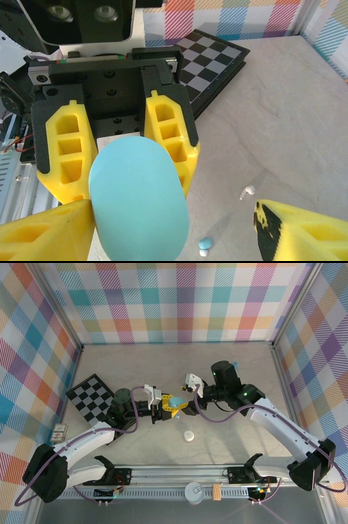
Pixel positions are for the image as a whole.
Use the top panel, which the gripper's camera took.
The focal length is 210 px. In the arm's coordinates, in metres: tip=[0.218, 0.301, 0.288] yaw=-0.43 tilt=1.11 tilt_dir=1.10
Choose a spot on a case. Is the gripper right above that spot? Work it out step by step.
Case: at (138, 202)
Where the gripper would land: (174, 211)
Offset right in the picture ≈ -0.015 m
Offset up in the picture ≈ 0.002 m
Picture right, in the arm's axes = (cos(yaw), sin(yaw)) = (cos(-0.43), sin(-0.43)) = (0.909, -0.417)
Picture up, in the arm's axes = (-sin(yaw), cos(yaw)) = (0.417, 0.909)
Move = offset right * picture right + offset up * picture up = -0.015 * (0.909, -0.417) + 0.002 * (0.417, 0.909) = (-0.013, 0.008) m
New position = tip + move = (0.218, 0.301) + (-0.013, 0.008) = (0.205, 0.309) m
Distance to move = sqrt((-0.013)^2 + 0.008^2) = 0.015 m
Lined up (within 0.02 m)? 0.015 < 0.02, so yes
